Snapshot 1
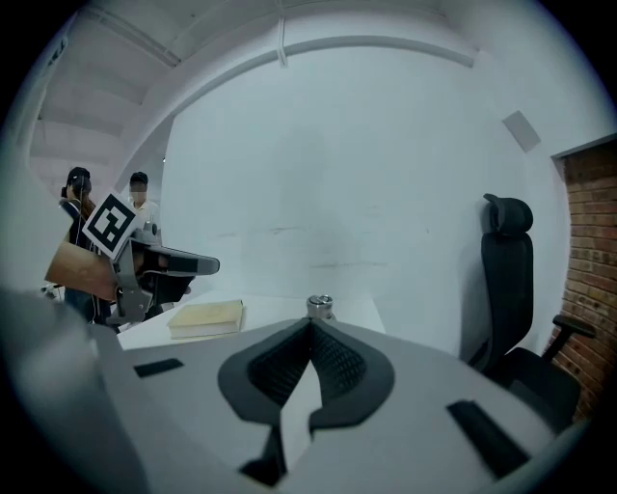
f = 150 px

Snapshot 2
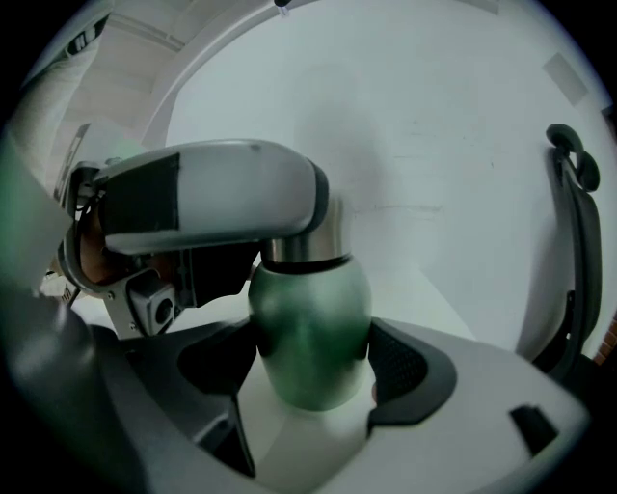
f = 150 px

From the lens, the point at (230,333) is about 7.3 cm away.
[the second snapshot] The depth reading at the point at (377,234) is 31.2 cm.
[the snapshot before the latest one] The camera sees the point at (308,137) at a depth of 52.2 cm.
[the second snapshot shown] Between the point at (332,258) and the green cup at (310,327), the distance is 3.9 cm.
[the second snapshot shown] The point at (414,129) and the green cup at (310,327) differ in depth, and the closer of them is the green cup at (310,327).
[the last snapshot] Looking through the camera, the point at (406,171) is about 26.6 cm away.
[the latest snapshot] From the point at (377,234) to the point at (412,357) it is 29.0 cm.
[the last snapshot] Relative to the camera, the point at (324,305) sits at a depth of 7.1 cm.
